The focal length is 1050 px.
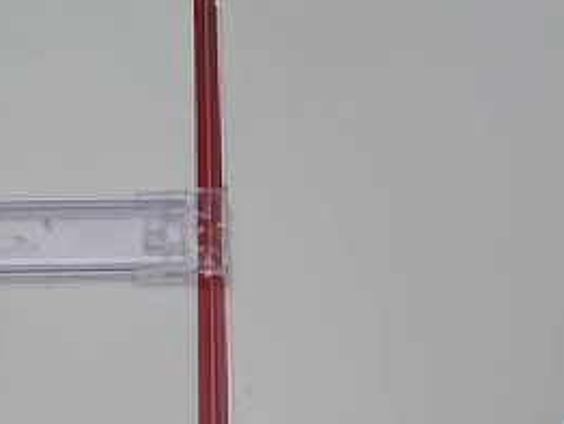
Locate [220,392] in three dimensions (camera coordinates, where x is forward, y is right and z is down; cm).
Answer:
(36.8, -2.2, 6.3)

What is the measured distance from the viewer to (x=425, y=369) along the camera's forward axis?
14.88 inches

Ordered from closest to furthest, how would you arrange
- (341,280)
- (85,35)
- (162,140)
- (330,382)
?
(330,382) → (341,280) → (162,140) → (85,35)

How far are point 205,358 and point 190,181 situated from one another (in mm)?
79

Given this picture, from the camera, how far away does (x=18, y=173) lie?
41.8cm

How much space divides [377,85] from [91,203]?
0.443ft

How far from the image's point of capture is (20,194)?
41.2 cm

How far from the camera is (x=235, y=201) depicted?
0.416m

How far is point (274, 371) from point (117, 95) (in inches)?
5.69

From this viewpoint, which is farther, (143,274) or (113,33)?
(113,33)

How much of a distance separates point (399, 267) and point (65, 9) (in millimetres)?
195

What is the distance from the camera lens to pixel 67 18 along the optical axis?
0.469 metres

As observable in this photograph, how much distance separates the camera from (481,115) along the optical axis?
45.0cm

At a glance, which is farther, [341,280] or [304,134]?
[304,134]

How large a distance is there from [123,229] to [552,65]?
0.668 ft

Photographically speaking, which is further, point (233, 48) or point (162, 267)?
point (233, 48)

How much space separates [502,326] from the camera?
0.390 metres

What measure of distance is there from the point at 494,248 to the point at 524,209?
0.078 feet

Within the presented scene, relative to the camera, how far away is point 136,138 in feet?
1.416

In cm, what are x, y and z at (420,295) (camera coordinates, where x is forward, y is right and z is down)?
(39.6, 5.2, 3.1)

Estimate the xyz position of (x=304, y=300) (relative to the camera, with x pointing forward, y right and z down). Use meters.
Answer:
(0.392, 0.008, 0.033)

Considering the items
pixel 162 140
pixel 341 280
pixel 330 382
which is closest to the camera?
pixel 330 382

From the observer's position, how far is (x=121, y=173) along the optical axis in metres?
0.421
